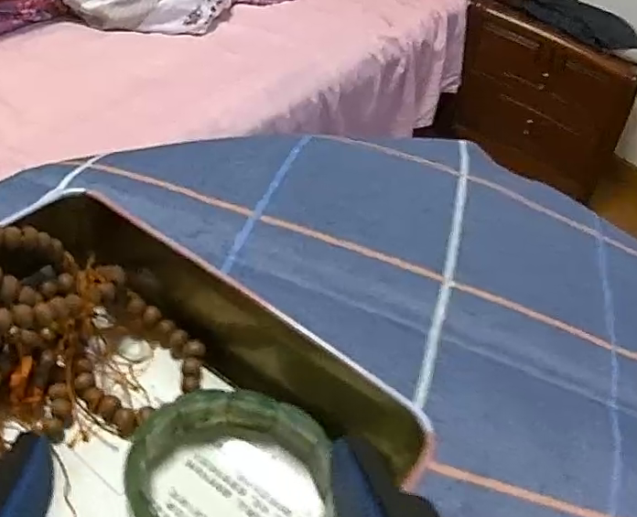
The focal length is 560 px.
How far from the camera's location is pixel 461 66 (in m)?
1.54

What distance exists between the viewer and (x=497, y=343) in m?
0.23

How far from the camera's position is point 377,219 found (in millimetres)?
270

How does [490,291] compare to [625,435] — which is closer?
[625,435]

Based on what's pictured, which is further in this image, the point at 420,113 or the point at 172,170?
the point at 420,113

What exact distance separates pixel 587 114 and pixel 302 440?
5.133 feet

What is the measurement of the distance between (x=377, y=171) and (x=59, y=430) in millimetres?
208

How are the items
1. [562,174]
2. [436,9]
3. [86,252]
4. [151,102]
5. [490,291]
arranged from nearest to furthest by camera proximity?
[86,252] < [490,291] < [151,102] < [436,9] < [562,174]

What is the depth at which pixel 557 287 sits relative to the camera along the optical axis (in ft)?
0.87

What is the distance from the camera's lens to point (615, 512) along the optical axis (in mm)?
181

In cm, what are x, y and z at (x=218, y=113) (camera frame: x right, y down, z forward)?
(-11.5, -17.5, 65.4)

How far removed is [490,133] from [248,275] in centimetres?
153.0

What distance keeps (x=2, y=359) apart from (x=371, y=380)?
4.37 inches

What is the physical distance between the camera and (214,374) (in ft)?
0.61

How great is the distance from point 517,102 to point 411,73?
537 mm

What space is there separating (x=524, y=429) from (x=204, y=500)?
0.410ft

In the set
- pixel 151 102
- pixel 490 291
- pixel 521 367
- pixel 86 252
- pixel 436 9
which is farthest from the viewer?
pixel 436 9

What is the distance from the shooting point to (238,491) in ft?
0.52

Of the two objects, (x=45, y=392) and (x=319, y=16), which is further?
(x=319, y=16)

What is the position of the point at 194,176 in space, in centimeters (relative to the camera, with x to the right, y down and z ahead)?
(-6.0, -4.1, 27.0)

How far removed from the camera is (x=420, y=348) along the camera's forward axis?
0.22m

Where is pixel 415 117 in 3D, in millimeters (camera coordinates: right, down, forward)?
(234, -322, 1262)

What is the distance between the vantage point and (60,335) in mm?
163
